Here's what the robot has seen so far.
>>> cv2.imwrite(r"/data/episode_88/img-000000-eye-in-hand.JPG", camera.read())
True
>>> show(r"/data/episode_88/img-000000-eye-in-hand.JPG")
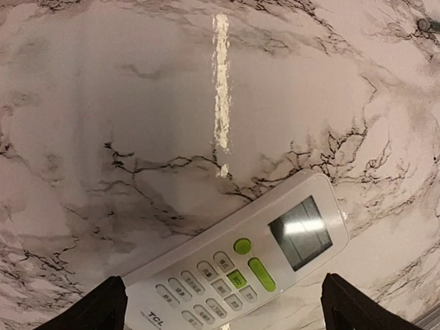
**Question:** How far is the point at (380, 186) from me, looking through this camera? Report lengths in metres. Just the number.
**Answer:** 0.138

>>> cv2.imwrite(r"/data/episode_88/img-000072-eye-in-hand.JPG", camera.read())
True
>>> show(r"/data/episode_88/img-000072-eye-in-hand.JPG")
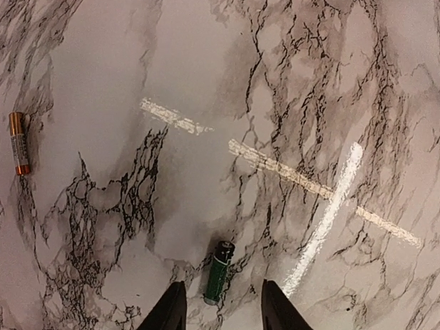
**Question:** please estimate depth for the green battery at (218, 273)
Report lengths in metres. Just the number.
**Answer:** 0.130

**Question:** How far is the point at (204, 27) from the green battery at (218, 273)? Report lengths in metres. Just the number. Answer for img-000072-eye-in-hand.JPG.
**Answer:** 0.145

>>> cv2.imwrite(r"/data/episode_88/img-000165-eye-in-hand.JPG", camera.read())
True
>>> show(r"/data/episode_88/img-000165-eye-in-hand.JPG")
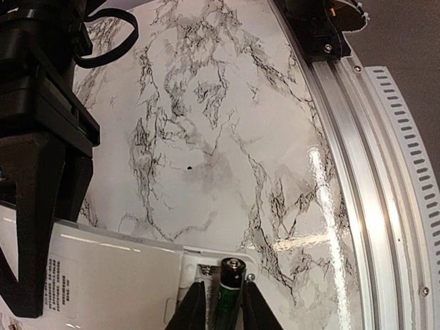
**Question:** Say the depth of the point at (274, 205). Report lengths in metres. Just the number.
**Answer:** 0.230

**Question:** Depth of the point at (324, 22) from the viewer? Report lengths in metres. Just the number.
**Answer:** 0.279

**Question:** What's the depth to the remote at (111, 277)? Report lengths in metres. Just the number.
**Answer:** 0.082

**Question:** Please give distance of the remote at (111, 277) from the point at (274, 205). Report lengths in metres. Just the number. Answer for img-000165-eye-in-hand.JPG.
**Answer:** 0.177

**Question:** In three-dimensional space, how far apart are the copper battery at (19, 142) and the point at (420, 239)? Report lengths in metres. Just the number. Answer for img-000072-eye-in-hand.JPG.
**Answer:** 0.308

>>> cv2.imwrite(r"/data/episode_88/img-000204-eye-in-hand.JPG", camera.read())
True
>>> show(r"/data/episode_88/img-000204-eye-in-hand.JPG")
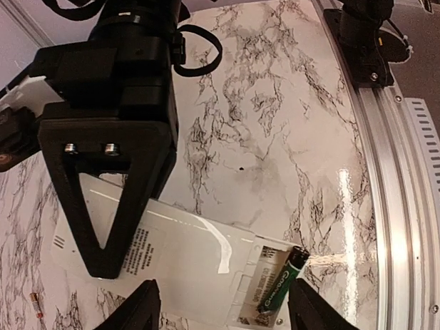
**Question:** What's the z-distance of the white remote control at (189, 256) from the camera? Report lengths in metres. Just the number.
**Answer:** 0.111

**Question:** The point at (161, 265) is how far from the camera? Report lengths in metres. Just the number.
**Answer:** 0.108

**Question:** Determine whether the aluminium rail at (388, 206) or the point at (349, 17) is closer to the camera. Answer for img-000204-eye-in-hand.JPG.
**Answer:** aluminium rail at (388, 206)

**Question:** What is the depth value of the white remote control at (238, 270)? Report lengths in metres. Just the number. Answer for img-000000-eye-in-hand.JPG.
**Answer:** 0.114

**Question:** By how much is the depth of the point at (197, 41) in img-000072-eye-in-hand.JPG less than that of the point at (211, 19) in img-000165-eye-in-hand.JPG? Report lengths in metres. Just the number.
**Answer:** 0.213

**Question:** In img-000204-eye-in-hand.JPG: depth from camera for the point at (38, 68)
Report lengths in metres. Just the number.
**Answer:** 0.078

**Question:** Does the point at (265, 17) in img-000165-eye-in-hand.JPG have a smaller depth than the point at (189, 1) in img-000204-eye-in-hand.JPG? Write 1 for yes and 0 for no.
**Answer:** 1

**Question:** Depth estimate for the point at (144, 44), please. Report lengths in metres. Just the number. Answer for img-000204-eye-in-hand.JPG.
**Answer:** 0.084

